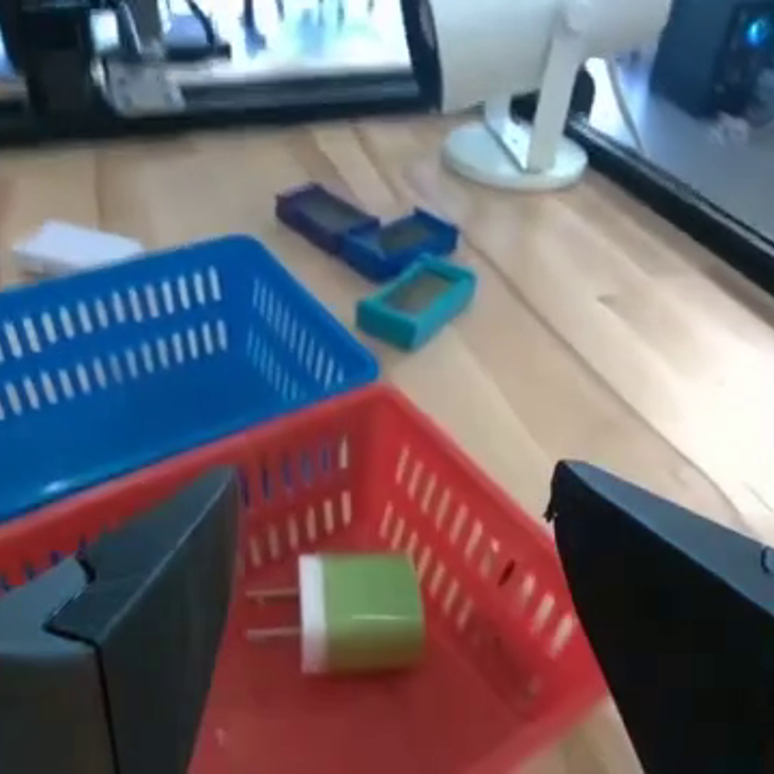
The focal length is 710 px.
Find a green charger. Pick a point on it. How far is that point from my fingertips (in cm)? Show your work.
Where the fingertips would meet: pixel (414, 506), depth ≈ 10.9 cm
Green charger: pixel (360, 631), depth ≈ 19.8 cm
Forward = object depth - fingertip depth = 19.8 - 10.9 = 8.9 cm
Right of the fingertips ≈ -0.7 cm
Down from the fingertips ≈ 5.1 cm
Distance = sqrt(forward^2 + right^2 + down^2) = sqrt(8.9^2 + (-0.7)^2 + 5.1^2) = 10.3 cm
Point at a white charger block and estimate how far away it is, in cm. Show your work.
Location: (69, 248)
Opposite edges: (13, 249), (142, 249)
Apparent span = 142 - 13 = 129 px
Actual span ≈ 7.1 cm
Distance from the camera = focal length * actual span / apparent span = 710 * 7.1 / 129 = 39.1 cm
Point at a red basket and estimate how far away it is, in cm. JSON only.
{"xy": [360, 482], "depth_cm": 24.6}
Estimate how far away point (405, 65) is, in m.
0.646
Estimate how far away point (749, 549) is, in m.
0.075
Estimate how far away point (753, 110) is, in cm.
311.6
